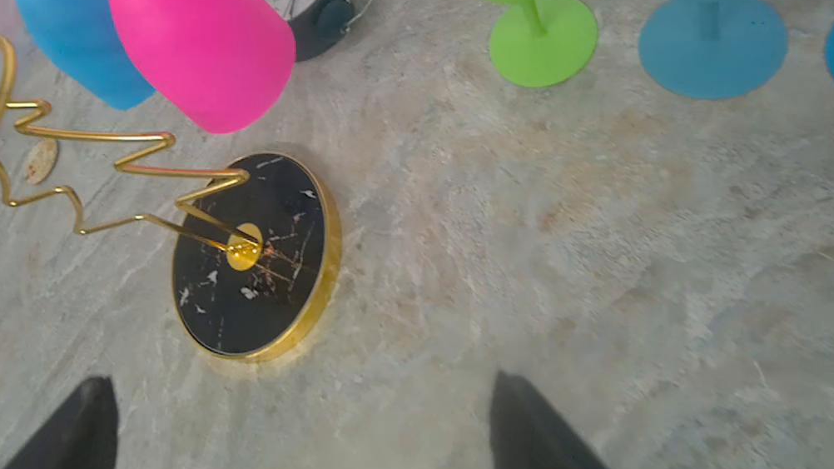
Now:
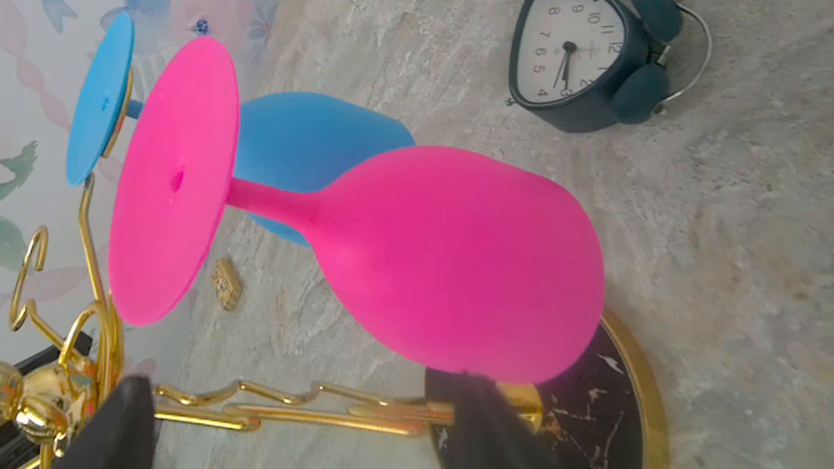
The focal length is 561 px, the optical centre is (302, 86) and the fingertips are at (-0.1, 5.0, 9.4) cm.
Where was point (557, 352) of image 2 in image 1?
[264, 97]
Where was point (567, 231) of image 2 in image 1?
[276, 23]
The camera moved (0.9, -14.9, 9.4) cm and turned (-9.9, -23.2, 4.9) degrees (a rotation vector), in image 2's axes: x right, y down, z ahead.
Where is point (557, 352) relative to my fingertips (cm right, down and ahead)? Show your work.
Same point in image 1: (264, 97)
Lens distortion: small
Without the rotation = (264, 97) rotated by (9.9, 23.2, -4.9) degrees = (497, -11)
Disparity in y = -11 - 352 = -363 px
Pixels from centre = -11 - 86 = -97 px
Depth = (focal length × move down - pixels from centre × move ahead) / disparity = (561 × (-14.9) - (-97) × 9.4) / (-363) = (-8358.9 - (-911.8)) / (-363) = -7447.1 / (-363) = 20.5 cm
Right of the camera ≈ 9.4 cm
Down from the camera ≈ 9.1 cm
From the fingertips = (right, down, depth) - fingertips = (9.4, 9.1, 20.5) - (-0.1, 5.0, 9.4) = (9.5, 4.1, 11.1) cm
Between the fingers? no
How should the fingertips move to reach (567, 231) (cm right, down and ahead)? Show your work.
Same point in image 1: (276, 23)
Lens distortion: small
Without the rotation = (276, 23) rotated by (9.9, 23.2, -4.9) degrees = (505, -95)
Disparity in y = -95 - 231 = -326 px
Pixels from centre = -95 - 86 = -181 px
Depth = (focal length × move down - pixels from centre × move ahead) / disparity = (561 × (-14.9) - (-181) × 9.4) / (-326) = (-8358.9 - (-1701.4)) / (-326) = -6657.5 / (-326) = 20.4 cm
Right of the camera ≈ 9.7 cm
Down from the camera ≈ 4.9 cm
From the fingertips = (right, down, depth) - fingertips = (9.7, 4.9, 20.4) - (-0.1, 5.0, 9.4) = (9.8, -0.1, 11.0) cm
Between the fingers? no
